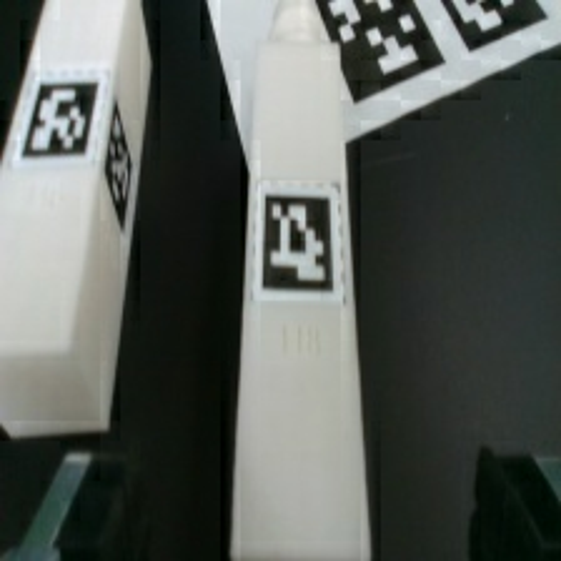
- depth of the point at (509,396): 0.131 m.
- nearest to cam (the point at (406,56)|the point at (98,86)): The point at (98,86).
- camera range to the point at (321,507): 0.088 m.
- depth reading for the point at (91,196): 0.120 m.
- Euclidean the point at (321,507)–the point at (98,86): 0.108 m.
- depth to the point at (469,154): 0.167 m.
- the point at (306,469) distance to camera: 0.091 m.
